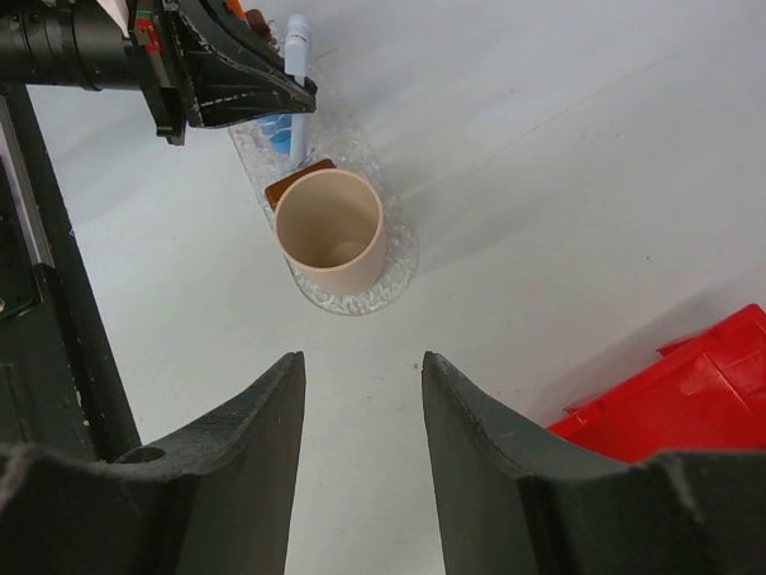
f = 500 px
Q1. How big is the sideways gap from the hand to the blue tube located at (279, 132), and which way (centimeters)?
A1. 7.3 cm to the left.

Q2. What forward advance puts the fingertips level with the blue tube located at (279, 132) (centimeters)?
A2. 30.1 cm.

